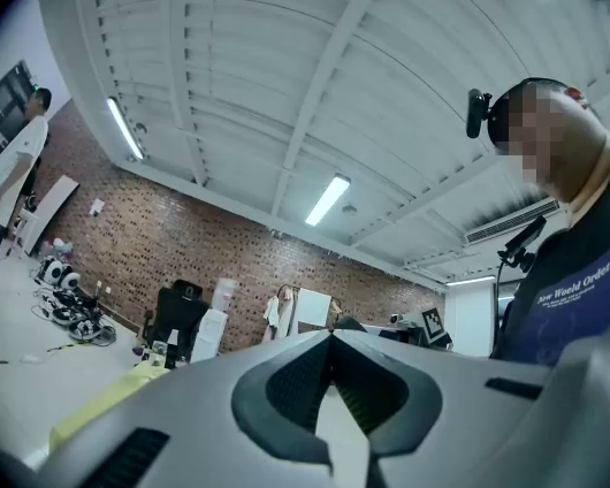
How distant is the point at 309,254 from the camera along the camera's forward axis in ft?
10.611

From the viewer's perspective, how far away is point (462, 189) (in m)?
1.450

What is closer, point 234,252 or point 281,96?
point 281,96

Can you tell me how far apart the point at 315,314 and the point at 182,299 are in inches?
70.28

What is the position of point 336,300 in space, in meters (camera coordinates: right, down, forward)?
(0.497, 0.923, 2.691)

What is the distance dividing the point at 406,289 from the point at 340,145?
3576 millimetres

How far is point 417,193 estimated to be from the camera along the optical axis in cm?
199.3

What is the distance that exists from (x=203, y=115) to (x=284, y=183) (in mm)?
1421

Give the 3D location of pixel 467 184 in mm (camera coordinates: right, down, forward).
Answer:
(1755, -664, 1366)

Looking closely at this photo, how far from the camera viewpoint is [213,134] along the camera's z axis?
2.050 m

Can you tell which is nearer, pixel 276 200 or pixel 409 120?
pixel 409 120

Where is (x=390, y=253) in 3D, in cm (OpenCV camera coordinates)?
(195.7, 22.8, 368.6)

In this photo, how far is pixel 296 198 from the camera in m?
2.899

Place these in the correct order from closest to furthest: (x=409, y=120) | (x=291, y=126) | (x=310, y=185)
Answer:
(x=409, y=120), (x=291, y=126), (x=310, y=185)

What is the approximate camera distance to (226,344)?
7.919ft

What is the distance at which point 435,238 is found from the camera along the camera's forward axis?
269.7cm

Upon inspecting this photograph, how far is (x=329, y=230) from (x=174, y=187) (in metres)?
3.115

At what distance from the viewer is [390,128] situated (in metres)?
1.379

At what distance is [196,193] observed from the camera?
2925 millimetres

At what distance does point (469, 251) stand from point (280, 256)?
10.907 feet

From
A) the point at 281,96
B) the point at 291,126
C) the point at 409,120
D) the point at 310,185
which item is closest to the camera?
the point at 409,120

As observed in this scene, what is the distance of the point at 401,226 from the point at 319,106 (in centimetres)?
224.9

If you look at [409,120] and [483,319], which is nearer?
[409,120]
